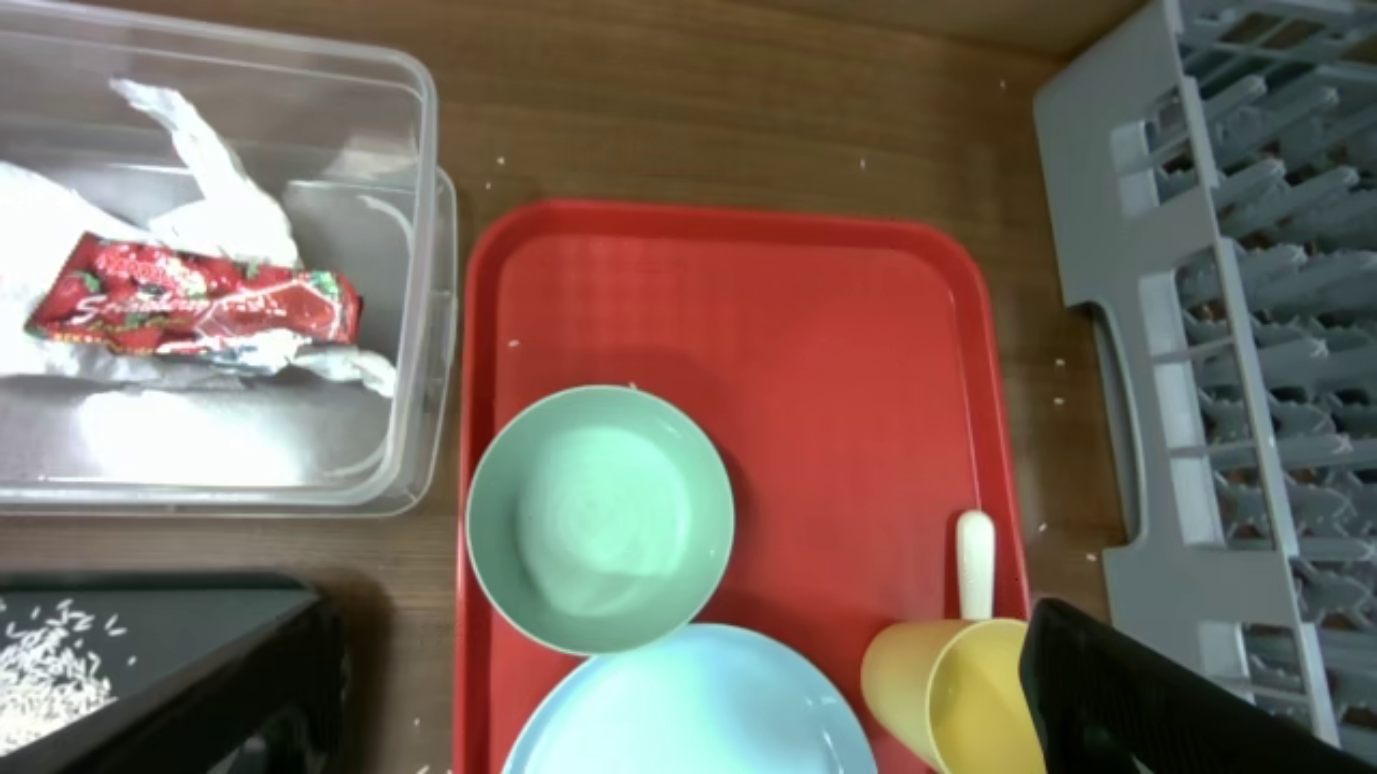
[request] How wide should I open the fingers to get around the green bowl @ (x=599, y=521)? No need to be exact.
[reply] 0.12 m.
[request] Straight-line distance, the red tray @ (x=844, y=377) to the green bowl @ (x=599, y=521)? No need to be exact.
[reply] 0.16 m.
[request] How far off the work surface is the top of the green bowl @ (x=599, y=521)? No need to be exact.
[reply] 0.04 m.
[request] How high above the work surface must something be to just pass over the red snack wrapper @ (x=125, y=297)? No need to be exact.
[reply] 0.04 m.
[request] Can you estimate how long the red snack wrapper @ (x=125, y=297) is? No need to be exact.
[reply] 0.13 m.
